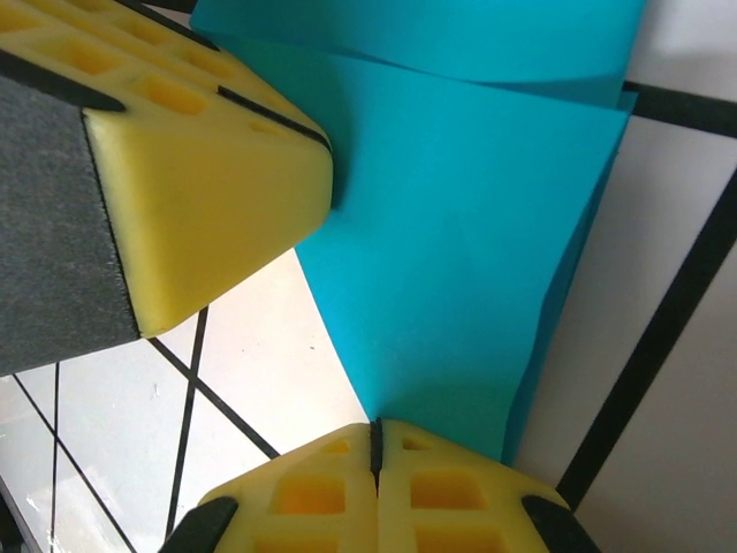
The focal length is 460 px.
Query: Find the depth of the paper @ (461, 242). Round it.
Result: 7 cm
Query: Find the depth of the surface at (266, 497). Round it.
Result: 6 cm
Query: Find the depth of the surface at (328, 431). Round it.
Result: 11 cm
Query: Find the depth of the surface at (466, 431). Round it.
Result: 8 cm
